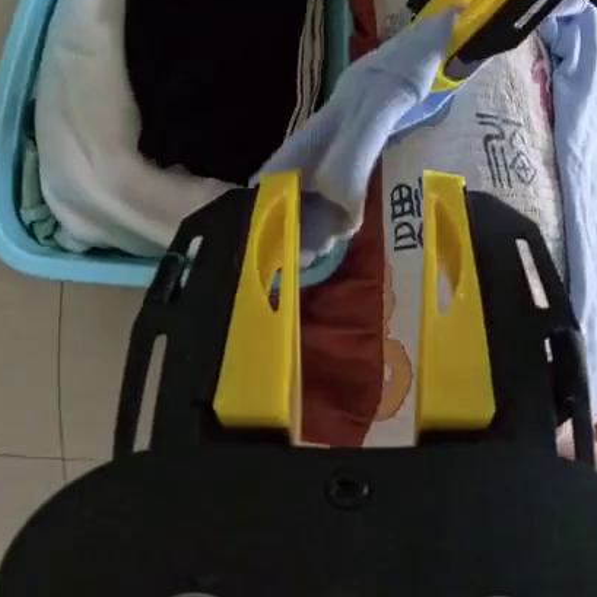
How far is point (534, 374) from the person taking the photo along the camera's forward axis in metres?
0.069

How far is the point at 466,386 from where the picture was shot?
0.071m

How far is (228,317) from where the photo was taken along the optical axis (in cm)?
8.4

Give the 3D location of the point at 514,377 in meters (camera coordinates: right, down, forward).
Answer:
(0.038, 0.016, 0.070)

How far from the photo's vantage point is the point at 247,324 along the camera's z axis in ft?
0.273

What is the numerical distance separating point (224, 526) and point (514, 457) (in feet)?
0.137

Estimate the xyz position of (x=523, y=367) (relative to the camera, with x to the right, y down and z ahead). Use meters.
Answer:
(0.041, 0.015, 0.070)

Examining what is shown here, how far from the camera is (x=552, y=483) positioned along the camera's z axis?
0.169 feet

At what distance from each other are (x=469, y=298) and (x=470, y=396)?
22mm

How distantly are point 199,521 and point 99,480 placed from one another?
0.018 metres

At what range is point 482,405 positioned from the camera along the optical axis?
0.222 ft

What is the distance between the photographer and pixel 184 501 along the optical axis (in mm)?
58

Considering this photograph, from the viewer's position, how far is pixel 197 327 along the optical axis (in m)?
0.084

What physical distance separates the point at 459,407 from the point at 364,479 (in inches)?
0.87

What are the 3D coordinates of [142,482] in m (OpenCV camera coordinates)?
(-0.024, 0.029, 0.060)

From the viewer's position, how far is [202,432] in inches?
2.75

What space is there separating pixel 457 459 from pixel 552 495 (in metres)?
0.015
